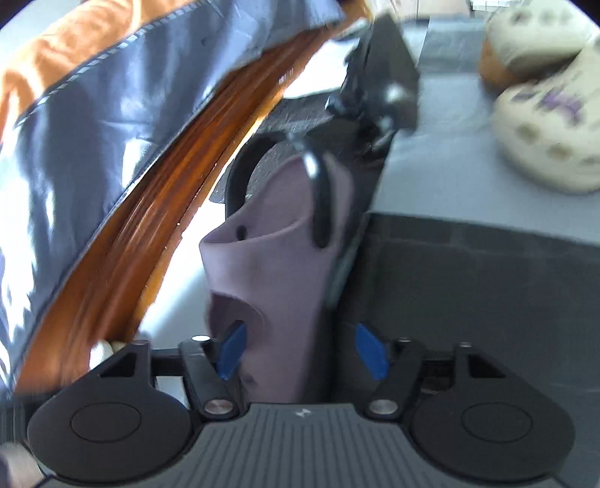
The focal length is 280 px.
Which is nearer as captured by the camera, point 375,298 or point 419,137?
point 375,298

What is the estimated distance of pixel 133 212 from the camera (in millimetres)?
377

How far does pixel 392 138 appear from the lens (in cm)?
30.2

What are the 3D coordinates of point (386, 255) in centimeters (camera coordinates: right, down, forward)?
(7.3, -0.2, 23.2)

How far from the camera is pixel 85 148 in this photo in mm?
256

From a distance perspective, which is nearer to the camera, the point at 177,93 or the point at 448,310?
the point at 448,310

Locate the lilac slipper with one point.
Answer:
(278,285)

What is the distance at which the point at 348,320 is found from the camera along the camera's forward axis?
219 mm

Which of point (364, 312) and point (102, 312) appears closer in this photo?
point (364, 312)

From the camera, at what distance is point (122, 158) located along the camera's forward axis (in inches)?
11.89

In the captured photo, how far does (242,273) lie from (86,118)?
32.1 centimetres

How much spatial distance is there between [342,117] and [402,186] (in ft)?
0.38

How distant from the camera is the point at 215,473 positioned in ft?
0.12

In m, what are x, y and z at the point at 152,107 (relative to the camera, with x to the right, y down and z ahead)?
(-0.214, -0.214, 0.317)

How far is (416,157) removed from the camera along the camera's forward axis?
27.1cm

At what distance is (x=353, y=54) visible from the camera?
0.29 meters

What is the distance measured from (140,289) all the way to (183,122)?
271 millimetres

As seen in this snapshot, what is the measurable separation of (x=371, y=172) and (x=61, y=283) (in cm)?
39.7
